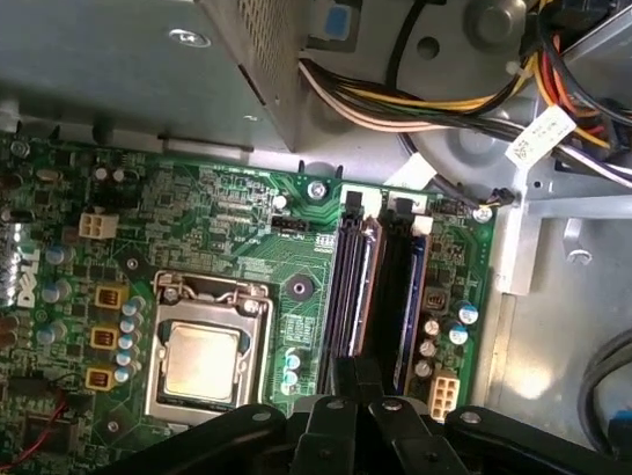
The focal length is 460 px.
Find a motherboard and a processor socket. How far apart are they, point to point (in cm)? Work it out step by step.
Motherboard: at (138, 294), depth ≈ 20.2 cm
Processor socket: at (213, 321), depth ≈ 19.8 cm
Offset in the image plane ≈ 3.6 cm
Depth offset = 20.2 - 19.8 = 0.4 cm
Straight-line distance = √(offset in the image plane² + depth offset²) = √(3.6² + 0.4²) = 3.6 cm
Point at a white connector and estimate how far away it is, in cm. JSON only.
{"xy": [97, 227], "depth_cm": 19.4}
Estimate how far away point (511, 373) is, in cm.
21.8
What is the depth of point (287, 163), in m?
0.206
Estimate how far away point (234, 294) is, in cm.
19.9
